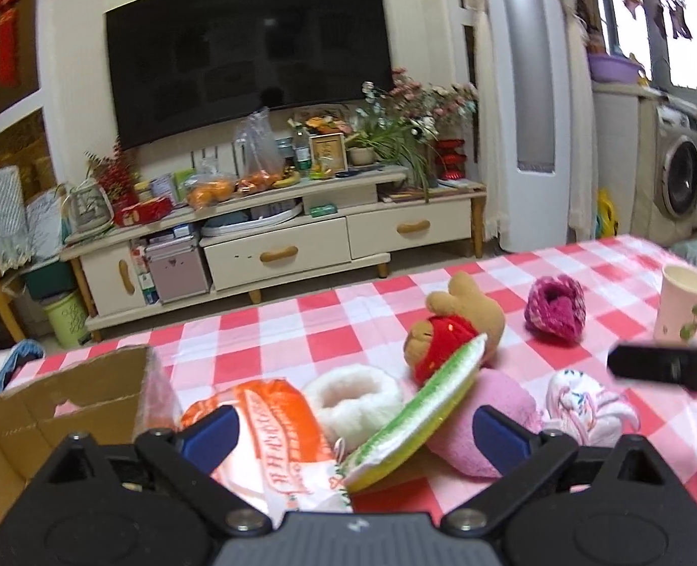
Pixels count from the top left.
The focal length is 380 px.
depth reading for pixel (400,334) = 1.3 ft.
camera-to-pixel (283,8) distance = 4.1 ft.
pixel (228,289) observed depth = 4.6 ft.
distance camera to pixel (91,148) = 4.3 ft.
